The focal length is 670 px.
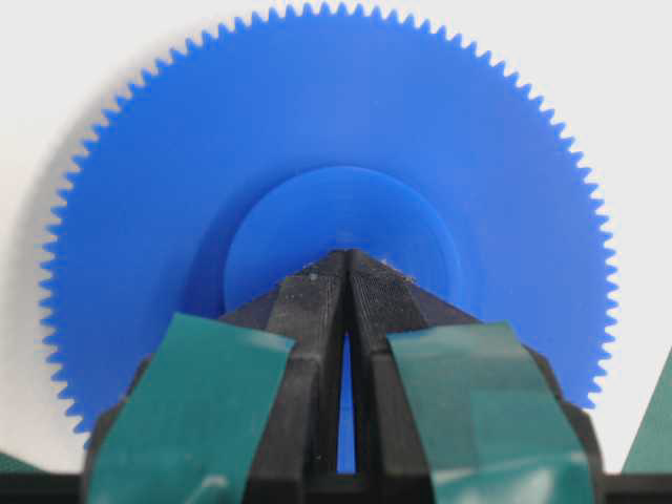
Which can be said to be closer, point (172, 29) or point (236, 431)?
point (236, 431)

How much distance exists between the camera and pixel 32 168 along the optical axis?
0.178 meters

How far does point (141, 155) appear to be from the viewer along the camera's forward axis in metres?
0.159

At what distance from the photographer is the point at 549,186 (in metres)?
0.171

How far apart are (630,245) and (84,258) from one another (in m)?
0.151

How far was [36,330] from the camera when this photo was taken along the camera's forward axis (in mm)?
175

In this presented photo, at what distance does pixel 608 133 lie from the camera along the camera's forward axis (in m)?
0.195

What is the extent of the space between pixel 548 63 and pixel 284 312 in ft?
0.426

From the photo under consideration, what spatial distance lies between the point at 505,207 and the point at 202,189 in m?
0.076

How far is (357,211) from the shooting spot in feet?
0.533

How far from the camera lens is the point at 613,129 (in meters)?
0.195

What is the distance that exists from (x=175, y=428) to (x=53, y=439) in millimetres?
123

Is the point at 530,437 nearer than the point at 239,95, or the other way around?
the point at 530,437

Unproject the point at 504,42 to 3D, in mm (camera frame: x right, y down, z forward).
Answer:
(52, -59, 191)

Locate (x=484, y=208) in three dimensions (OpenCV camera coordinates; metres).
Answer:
(0.041, -0.010, 0.169)

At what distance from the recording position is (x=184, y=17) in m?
0.182

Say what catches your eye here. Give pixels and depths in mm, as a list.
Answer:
- large gear (315, 117): 164 mm
